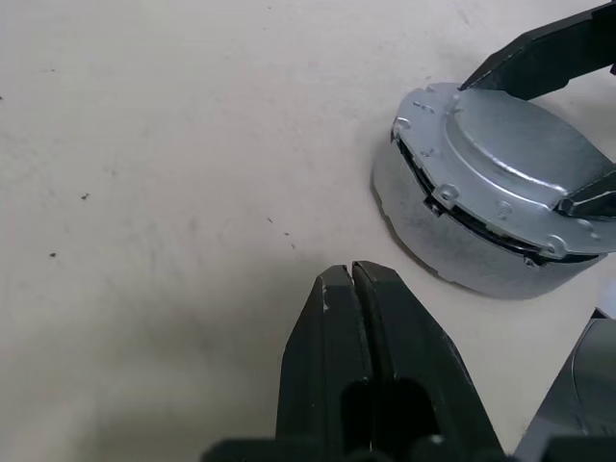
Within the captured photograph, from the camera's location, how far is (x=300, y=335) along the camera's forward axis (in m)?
0.074

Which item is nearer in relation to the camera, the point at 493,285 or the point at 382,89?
the point at 493,285

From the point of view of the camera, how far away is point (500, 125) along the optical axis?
12.9 cm

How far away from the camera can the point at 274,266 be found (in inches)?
4.95

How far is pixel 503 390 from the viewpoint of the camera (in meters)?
0.122

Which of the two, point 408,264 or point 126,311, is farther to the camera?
point 408,264

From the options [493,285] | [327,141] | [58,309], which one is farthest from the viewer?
[327,141]

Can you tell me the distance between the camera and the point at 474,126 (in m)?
0.126

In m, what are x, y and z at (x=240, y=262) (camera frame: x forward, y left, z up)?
(0.123, 0.022, -0.009)

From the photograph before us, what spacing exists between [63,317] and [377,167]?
117 mm

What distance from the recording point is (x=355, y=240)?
13.9 centimetres

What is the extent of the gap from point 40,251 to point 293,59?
14.3 cm

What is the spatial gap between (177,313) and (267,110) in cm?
9.7

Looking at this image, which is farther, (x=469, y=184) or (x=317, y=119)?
(x=317, y=119)

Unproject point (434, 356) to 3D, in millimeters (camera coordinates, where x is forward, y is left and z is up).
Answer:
(65, -22, -21)

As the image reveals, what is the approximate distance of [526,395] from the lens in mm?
123

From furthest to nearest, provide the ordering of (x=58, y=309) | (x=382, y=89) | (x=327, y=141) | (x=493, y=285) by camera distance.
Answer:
(x=382, y=89), (x=327, y=141), (x=493, y=285), (x=58, y=309)

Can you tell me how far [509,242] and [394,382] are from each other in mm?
70

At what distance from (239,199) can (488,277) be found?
0.089 m

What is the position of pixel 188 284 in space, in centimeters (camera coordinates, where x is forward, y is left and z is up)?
(11.5, 3.6, -1.6)

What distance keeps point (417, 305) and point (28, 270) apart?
0.342ft

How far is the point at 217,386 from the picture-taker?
0.102 m

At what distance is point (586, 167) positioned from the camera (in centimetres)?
12.2
